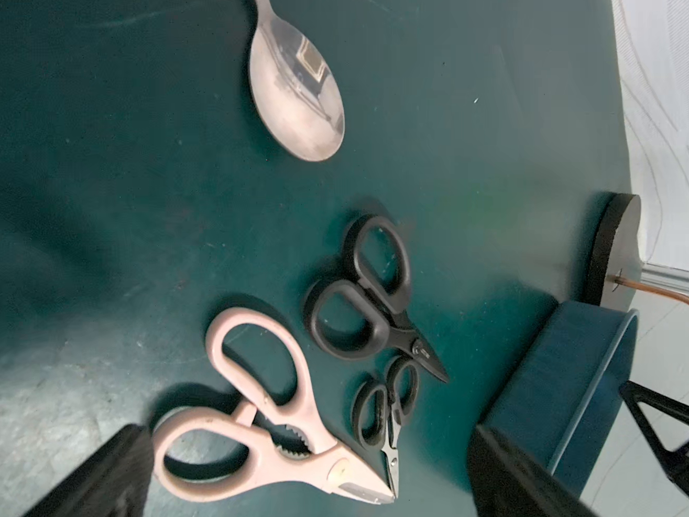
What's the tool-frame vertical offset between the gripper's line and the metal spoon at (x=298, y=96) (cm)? up: 7.7 cm
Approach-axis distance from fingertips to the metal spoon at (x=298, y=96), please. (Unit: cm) around 7.5 cm
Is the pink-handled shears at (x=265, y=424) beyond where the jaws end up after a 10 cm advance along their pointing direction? no
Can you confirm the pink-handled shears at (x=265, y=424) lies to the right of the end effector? no
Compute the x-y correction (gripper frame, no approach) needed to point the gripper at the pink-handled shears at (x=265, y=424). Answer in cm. left: 2.3 cm; down: 6.1 cm
